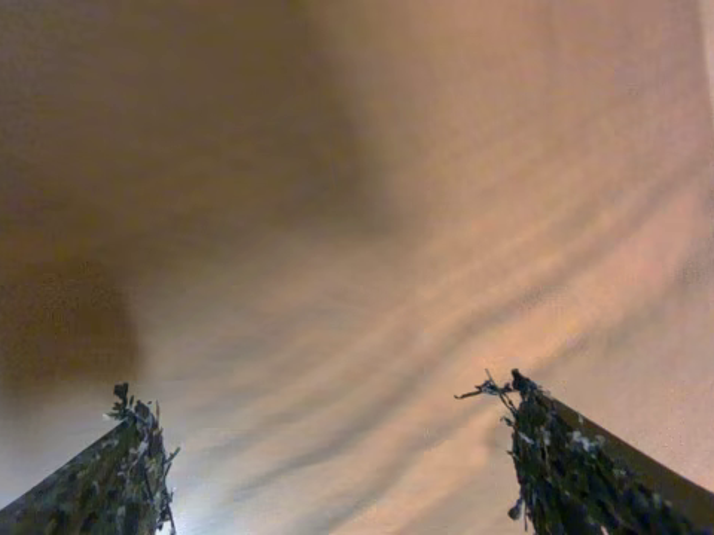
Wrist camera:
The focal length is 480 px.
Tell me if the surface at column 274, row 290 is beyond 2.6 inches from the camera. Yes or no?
Yes
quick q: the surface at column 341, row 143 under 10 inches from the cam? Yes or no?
Yes
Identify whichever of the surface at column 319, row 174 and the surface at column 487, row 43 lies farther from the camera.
surface at column 487, row 43
